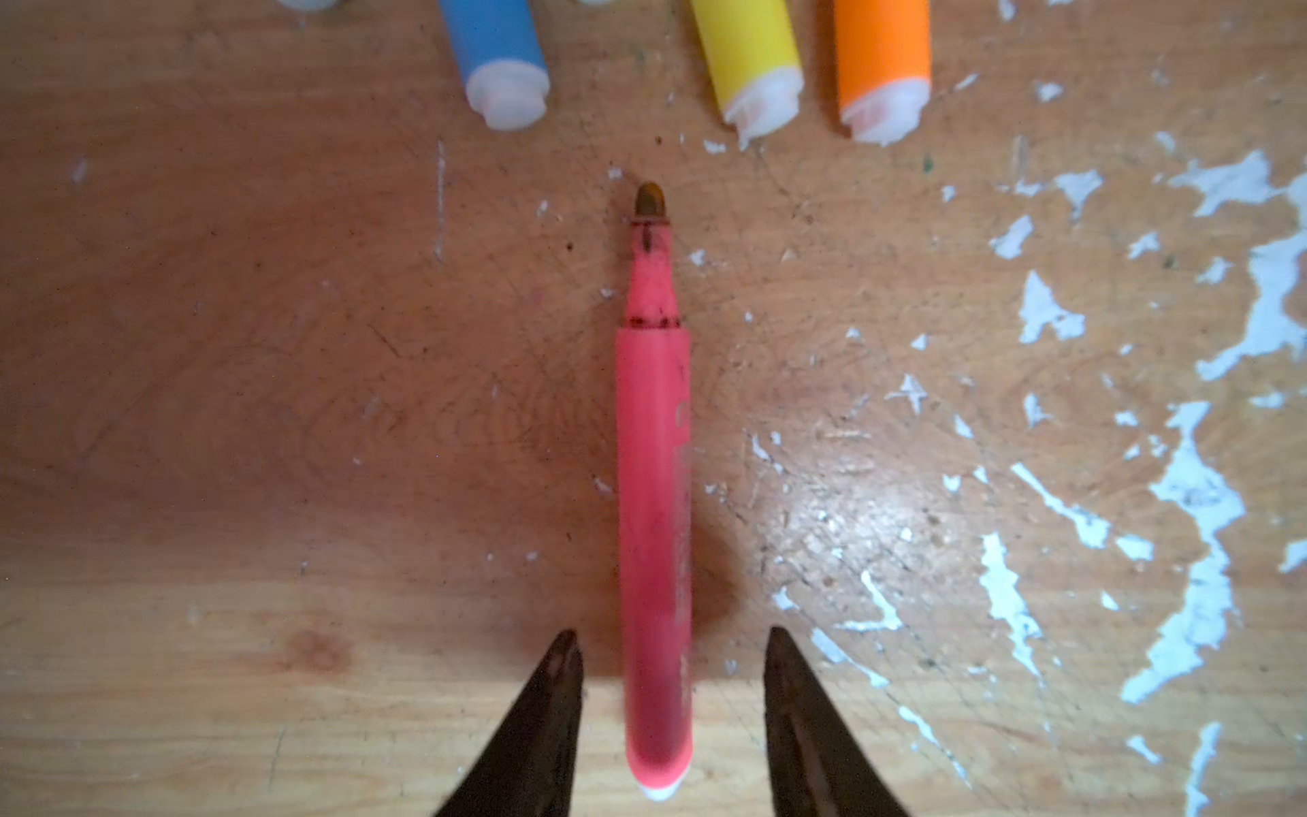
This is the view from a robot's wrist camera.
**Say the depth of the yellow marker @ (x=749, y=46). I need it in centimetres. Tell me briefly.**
Somewhere near 8.0 centimetres.

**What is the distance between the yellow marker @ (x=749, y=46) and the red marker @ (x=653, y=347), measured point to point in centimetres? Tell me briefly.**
The distance is about 5.2 centimetres.

